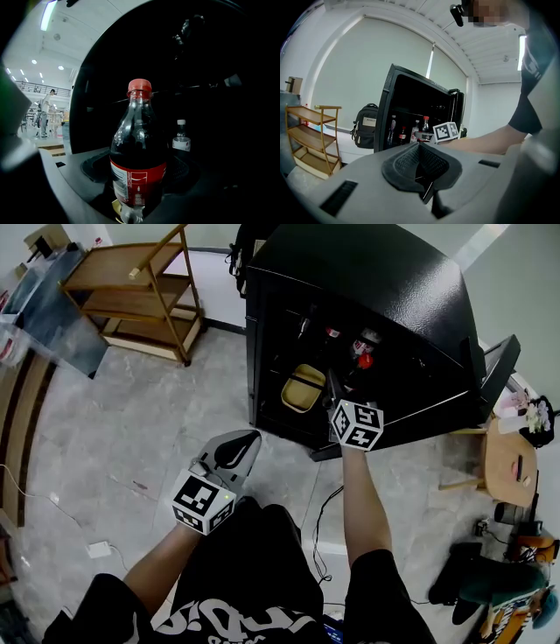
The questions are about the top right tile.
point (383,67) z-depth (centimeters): 79
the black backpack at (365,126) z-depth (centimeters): 55
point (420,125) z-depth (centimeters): 57
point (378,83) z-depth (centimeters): 79
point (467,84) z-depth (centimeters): 215
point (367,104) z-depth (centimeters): 66
